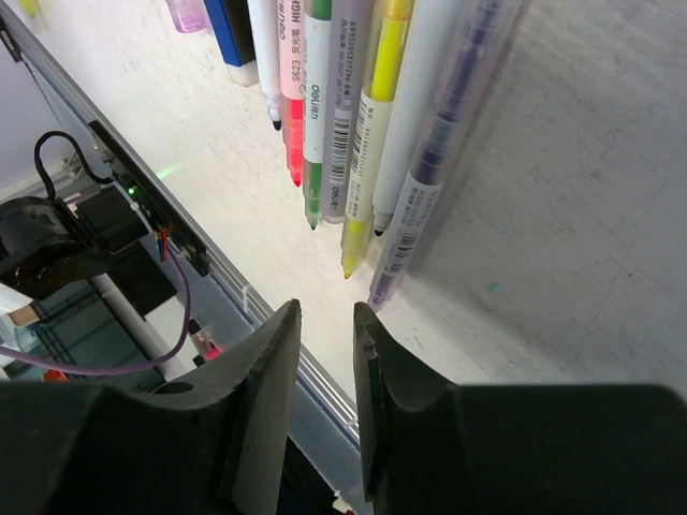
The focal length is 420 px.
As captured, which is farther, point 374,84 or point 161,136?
point 161,136

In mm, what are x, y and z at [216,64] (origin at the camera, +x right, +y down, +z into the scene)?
(-52, -81, 171)

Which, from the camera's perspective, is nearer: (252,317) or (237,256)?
(237,256)

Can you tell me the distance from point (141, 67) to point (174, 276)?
0.55m

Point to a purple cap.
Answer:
[187, 12]

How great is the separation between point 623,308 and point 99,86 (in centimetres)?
39.4

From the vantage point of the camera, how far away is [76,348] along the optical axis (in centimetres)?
221.2

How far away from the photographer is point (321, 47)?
10.5cm

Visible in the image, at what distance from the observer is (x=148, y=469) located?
0.04m

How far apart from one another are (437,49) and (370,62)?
19 mm

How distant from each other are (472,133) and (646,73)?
3.6 cm

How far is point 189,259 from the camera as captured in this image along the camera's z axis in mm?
447

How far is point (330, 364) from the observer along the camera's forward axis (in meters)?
0.31

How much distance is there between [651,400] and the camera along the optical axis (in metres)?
0.03

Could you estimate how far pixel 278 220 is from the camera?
21.9 centimetres

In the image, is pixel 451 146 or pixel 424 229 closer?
pixel 451 146

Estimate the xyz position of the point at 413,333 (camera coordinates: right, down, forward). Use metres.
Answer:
(0.030, 0.029, 0.179)

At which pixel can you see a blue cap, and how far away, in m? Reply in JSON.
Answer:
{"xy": [231, 38], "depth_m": 0.127}

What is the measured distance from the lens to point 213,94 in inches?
7.47
